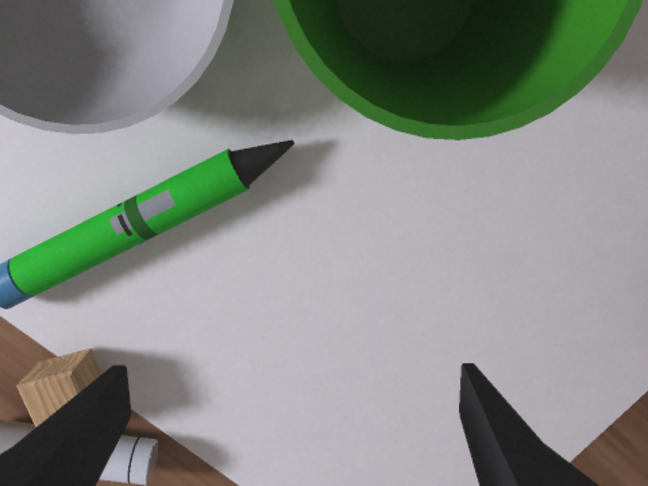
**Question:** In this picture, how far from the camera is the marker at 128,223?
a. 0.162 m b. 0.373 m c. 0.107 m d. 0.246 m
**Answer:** d. 0.246 m

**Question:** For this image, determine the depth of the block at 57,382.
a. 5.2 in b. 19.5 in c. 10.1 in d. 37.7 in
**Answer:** c. 10.1 in

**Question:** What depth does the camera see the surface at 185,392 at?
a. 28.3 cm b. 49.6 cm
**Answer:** a. 28.3 cm

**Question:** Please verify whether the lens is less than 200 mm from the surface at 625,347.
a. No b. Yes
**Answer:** a. No

